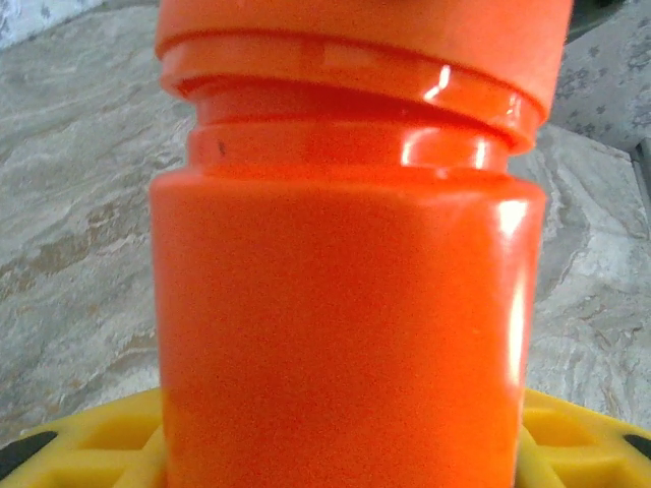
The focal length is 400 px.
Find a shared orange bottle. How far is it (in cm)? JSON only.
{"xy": [347, 233], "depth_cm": 4.4}
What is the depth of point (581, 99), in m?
0.57
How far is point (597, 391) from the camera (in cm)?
30.0
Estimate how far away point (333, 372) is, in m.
0.05
